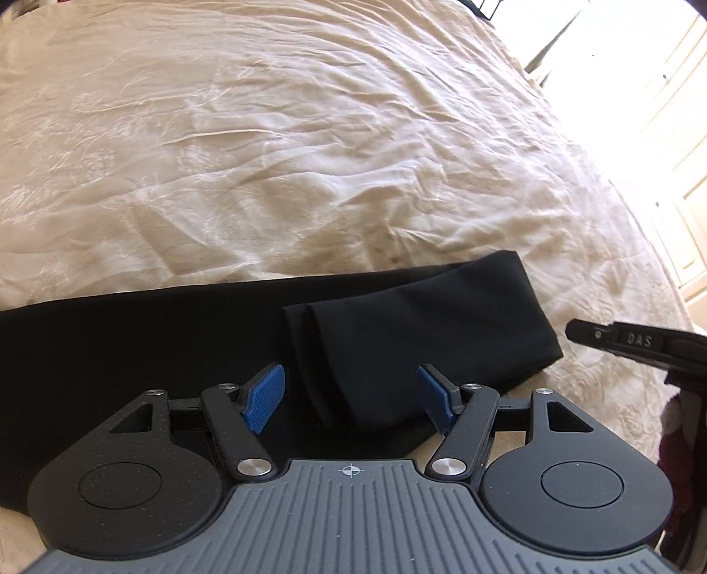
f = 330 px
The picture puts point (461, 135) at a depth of 39 centimetres.
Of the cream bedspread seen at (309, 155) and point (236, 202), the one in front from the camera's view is point (236, 202).
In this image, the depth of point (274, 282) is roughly 23 centimetres.
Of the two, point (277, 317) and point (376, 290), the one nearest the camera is point (277, 317).
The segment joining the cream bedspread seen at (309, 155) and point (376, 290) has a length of 16 centimetres.
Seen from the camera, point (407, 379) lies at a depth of 22 centimetres.
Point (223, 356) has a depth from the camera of 20 centimetres.
